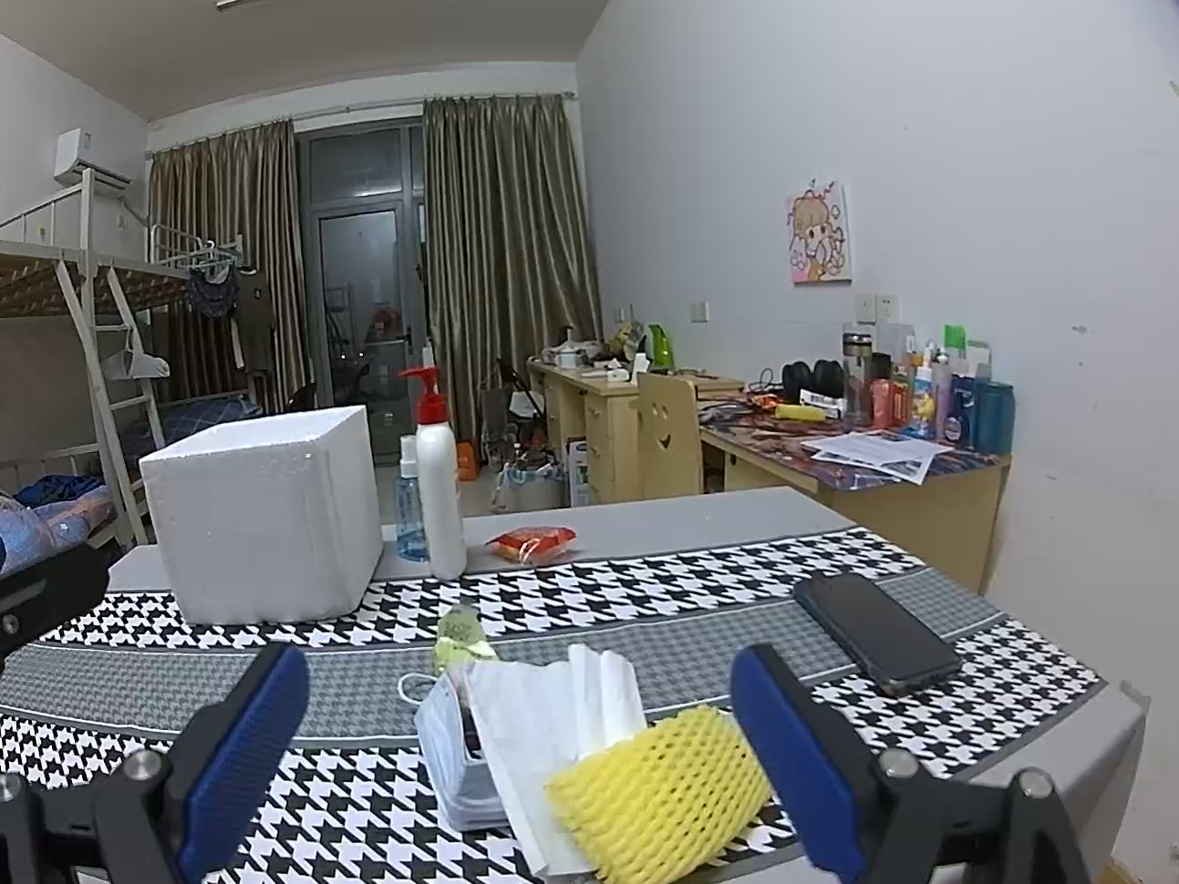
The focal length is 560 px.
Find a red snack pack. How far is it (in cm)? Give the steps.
Pixel: (540, 543)
Endpoints: (489, 546), (568, 546)
Apparent size = 568 − 489 = 79 px
True size ≈ 8.3 cm
Distance from the camera = focal length × true size / apparent size = 560 × 8.3 / 79 = 58.8 cm
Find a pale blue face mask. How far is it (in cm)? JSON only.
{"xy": [463, 786], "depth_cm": 23.1}
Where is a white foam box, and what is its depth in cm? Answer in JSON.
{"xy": [266, 514], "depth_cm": 42.0}
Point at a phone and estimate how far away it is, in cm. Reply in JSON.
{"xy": [873, 629], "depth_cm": 34.8}
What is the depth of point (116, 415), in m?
2.94
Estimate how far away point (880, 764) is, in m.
0.07
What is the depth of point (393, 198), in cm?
368.5
